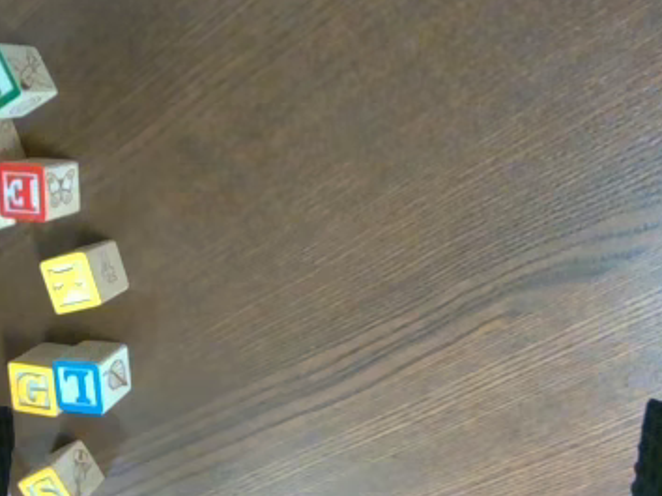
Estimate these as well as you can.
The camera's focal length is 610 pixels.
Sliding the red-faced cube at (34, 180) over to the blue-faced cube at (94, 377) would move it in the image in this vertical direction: down.
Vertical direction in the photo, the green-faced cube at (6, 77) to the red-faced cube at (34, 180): down.
